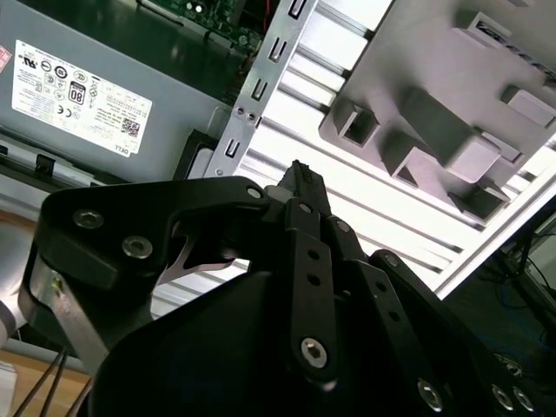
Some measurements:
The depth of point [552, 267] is 133.1 cm.
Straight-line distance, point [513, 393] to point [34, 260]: 11.6 cm.
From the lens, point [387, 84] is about 33.6 cm away.
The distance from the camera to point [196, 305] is 7.2 cm.
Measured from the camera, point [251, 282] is 8.4 cm away.
